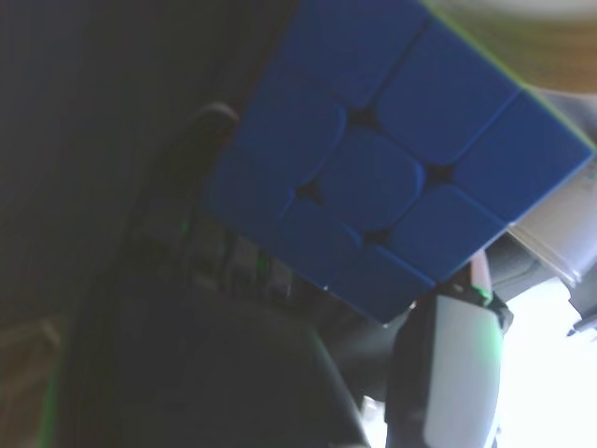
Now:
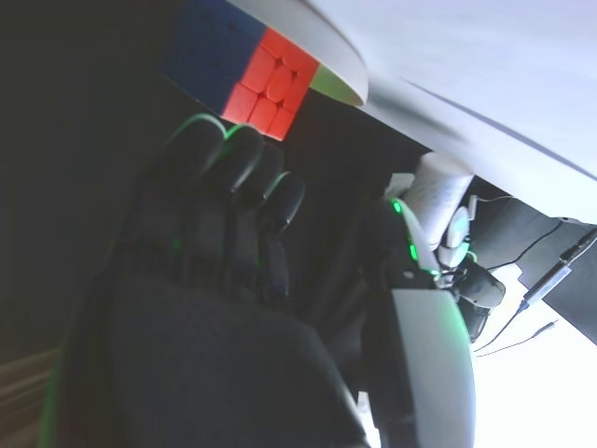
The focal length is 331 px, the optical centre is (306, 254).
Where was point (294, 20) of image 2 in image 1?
out of view
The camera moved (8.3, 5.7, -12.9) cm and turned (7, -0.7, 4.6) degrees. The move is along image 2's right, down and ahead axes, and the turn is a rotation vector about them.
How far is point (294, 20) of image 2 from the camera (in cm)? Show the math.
Match in image 1: out of view, so can't triangulate
Depth by eye ≈ 17.9 cm
